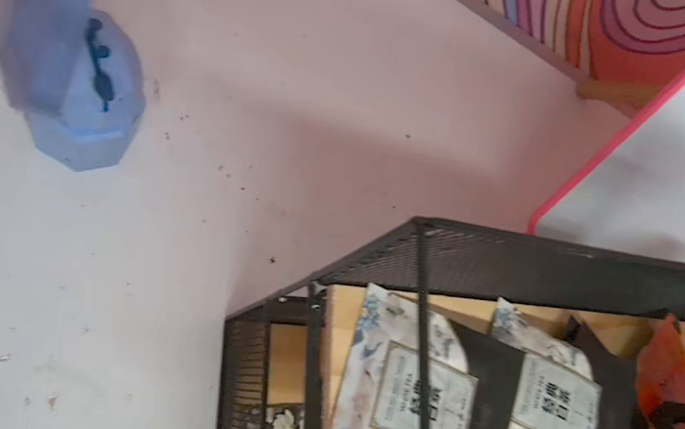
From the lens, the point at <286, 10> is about forty-six centimetres away.
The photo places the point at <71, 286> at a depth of thirty-five centimetres.
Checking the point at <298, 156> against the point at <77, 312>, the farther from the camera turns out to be the point at <298, 156>.
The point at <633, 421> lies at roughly thirty centimetres from the camera.
